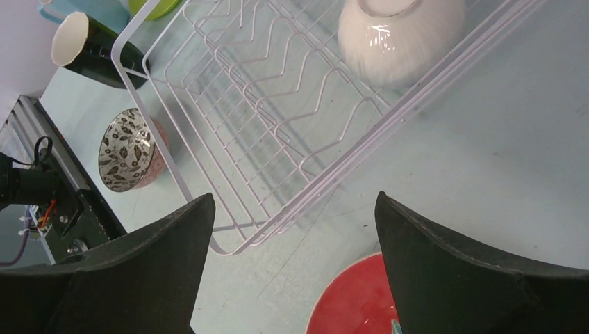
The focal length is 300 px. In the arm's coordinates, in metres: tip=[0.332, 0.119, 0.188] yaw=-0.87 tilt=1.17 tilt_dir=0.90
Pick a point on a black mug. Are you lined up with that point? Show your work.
Black mug: pixel (85, 40)
Spot straight below the gripper: (368, 219)
Offset right in the image ≈ -0.342 m
Offset up in the image ≈ 0.241 m
Image right, in the arm's axes = (cos(yaw), sin(yaw)) = (cos(-0.87), sin(-0.87)) = (0.645, -0.764)
Image up, in the arm's axes = (-sin(yaw), cos(yaw)) = (0.764, 0.645)
Move = offset right * image right + offset up * image up = -0.342 * (0.645, -0.764) + 0.241 * (0.764, 0.645) = (-0.036, 0.417) m
New position = tip + move = (0.332, 0.119) + (-0.036, 0.417) = (0.296, 0.536) m
Distance to move = sqrt((-0.036)^2 + 0.417^2) = 0.419 m
Lined up (within 0.02 m)? 0.419 >= 0.02, so no
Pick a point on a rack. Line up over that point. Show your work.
Rack: pixel (280, 122)
Spot straight below the gripper: (368, 219)
Offset right in the image ≈ -0.102 m
Offset up in the image ≈ 0.123 m
Image right, in the arm's axes = (cos(yaw), sin(yaw)) = (cos(-0.87), sin(-0.87)) = (0.645, -0.764)
Image up, in the arm's axes = (-sin(yaw), cos(yaw)) = (0.764, 0.645)
Move = offset right * image right + offset up * image up = -0.102 * (0.645, -0.764) + 0.123 * (0.764, 0.645) = (0.028, 0.157) m
New position = tip + move = (0.332, 0.119) + (0.028, 0.157) = (0.360, 0.276) m
Distance to move = sqrt(0.028^2 + 0.157^2) = 0.159 m
Lined up to begin with (within 0.02 m)? 0.159 >= 0.02, so no
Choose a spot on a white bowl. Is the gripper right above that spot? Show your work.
White bowl: pixel (397, 34)
Spot straight below the gripper: (368, 219)
Offset right in the image ≈ 0.051 m
Offset up in the image ≈ 0.141 m
Image right, in the arm's axes = (cos(yaw), sin(yaw)) = (cos(-0.87), sin(-0.87)) = (0.645, -0.764)
Image up, in the arm's axes = (-sin(yaw), cos(yaw)) = (0.764, 0.645)
Move = offset right * image right + offset up * image up = 0.051 * (0.645, -0.764) + 0.141 * (0.764, 0.645) = (0.141, 0.052) m
New position = tip + move = (0.332, 0.119) + (0.141, 0.052) = (0.473, 0.171) m
Distance to move = sqrt(0.141^2 + 0.052^2) = 0.150 m
Lined up (within 0.02 m)? 0.150 >= 0.02, so no
